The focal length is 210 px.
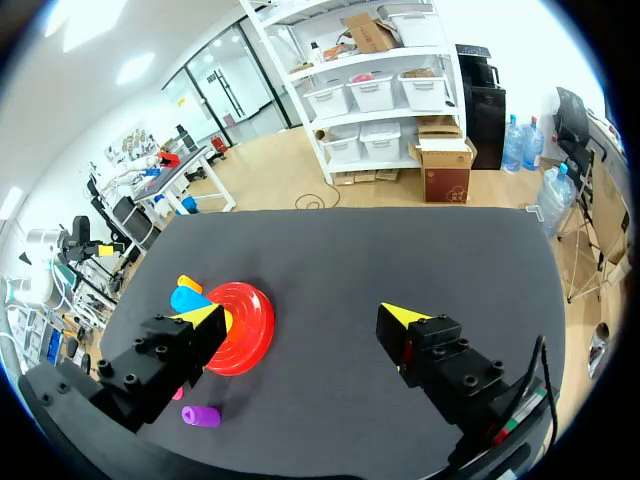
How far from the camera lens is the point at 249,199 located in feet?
7.204

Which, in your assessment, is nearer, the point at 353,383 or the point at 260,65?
the point at 353,383

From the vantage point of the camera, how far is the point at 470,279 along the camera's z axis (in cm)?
23.2

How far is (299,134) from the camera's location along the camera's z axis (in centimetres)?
303.4

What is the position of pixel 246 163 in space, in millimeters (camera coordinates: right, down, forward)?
(-953, -1080, 3020)

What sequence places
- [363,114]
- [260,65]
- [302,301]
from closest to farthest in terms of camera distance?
[302,301]
[363,114]
[260,65]

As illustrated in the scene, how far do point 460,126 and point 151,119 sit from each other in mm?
4959

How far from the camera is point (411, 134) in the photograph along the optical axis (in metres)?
1.424

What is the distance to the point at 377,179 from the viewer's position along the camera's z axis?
1641mm

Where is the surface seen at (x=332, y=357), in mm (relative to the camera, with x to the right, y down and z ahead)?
(31, 162, 243)

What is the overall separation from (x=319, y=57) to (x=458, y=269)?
5.019 ft

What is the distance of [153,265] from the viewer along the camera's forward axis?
60.1 centimetres

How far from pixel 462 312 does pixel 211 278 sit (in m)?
0.481

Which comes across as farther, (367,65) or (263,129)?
(263,129)

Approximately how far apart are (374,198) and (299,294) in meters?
1.343

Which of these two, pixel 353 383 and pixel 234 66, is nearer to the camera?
pixel 353 383

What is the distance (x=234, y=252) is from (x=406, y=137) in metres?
1.612

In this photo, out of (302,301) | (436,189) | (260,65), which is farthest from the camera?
(260,65)

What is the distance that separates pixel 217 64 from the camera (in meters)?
2.671

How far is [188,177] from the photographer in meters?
3.357

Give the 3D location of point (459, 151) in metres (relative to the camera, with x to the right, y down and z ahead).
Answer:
(0.858, -0.471, 0.913)

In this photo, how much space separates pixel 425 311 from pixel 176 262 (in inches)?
25.17

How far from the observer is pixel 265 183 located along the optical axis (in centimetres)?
230.7
